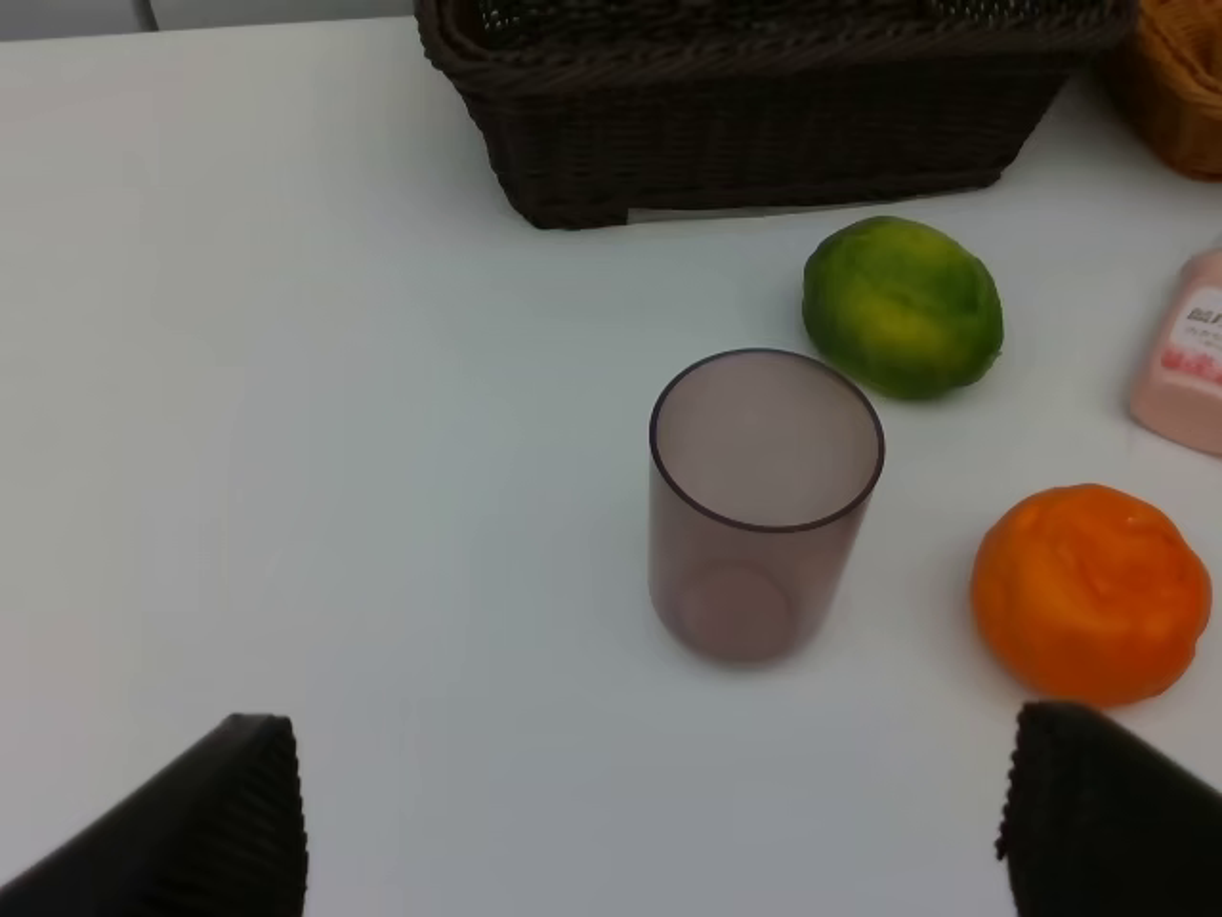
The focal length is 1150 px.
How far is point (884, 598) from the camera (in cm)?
40.8
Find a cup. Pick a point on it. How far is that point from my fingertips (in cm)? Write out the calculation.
Where the fingertips would meet: at (653, 746), depth: about 12.4 cm
Cup: at (764, 501), depth: about 36.2 cm
Forward = object depth - fingertip depth = 36.2 - 12.4 = 23.8 cm
Right of the fingertips: about 4.1 cm
Down from the fingertips: about -1.9 cm
Total distance = sqrt(forward^2 + right^2 + down^2) = sqrt(23.8^2 + 4.1^2 + (-1.9)^2) = 24.2 cm
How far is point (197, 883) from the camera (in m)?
0.096
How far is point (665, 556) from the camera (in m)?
0.356
